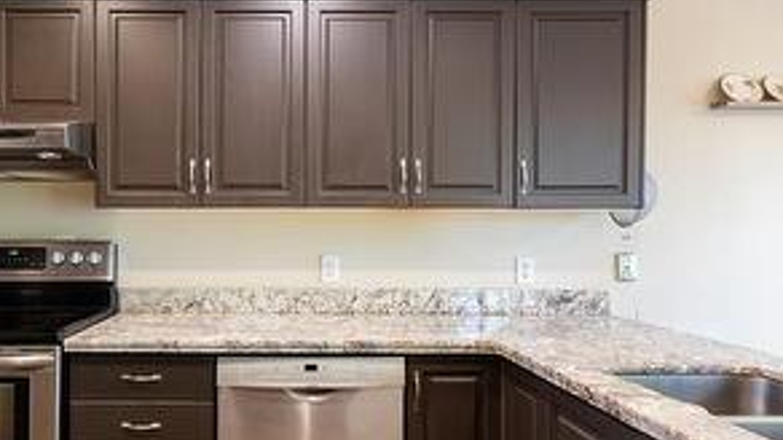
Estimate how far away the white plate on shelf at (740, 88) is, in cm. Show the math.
Endpoints: (718, 88), (761, 88)
Actual size ≈ 17.7 cm
Size in the image = 761 − 718 = 43 px
Focal length ≈ 750 px
Depth = focal length × actual size ÷ size in the image = 750 × 17.7 ÷ 43 = 308.7 cm
